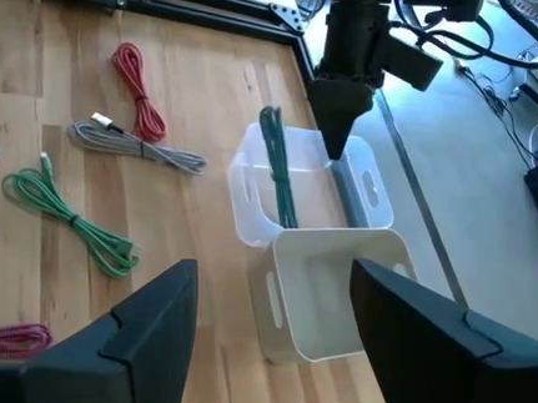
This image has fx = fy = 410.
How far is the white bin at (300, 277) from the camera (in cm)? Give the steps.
Actual size: about 15.6 cm
Edges: (330, 230), (335, 357)
Size in the image = sqrt((335 - 330)^2 + (357 - 230)^2) = 127 px
Distance from the camera = focal length * actual size / size in the image = 410 * 15.6 / 127 = 50.4 cm
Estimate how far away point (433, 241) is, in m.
1.96
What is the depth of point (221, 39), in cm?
66.5
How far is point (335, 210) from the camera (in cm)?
59.8
